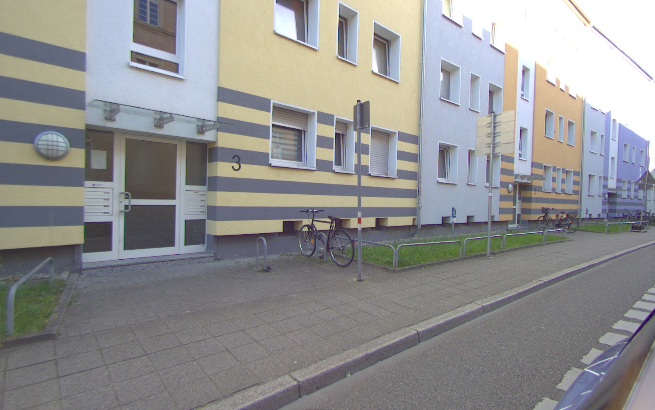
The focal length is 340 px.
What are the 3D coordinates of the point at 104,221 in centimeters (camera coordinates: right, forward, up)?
(-367, 568, -33)

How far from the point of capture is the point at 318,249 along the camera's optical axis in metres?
7.12

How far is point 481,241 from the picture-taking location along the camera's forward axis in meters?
10.1

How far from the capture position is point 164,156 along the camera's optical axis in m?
7.85

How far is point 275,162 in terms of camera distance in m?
7.70

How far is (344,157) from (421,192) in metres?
3.11

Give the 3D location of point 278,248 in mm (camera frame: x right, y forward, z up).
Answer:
(-1018, 7683, -1033)

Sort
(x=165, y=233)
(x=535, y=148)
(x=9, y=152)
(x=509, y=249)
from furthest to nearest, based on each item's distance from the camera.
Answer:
(x=535, y=148) → (x=509, y=249) → (x=165, y=233) → (x=9, y=152)

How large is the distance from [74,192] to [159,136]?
1.70 metres

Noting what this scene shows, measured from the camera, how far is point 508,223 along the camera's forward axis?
50.3 feet

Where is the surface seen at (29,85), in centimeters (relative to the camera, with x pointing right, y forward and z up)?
(-407, 470, 154)

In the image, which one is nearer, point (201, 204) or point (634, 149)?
point (201, 204)

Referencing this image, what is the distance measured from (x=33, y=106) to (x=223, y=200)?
310 centimetres

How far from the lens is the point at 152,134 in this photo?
20.2ft

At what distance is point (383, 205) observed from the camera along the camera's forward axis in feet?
32.3

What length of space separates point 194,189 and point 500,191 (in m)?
12.7

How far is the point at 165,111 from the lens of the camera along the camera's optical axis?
592 cm

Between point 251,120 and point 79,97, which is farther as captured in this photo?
point 251,120

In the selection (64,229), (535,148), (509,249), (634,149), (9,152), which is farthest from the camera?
(634,149)

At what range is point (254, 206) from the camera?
7064 mm

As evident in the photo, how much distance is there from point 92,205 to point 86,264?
2.99 feet

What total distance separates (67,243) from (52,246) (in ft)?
0.82
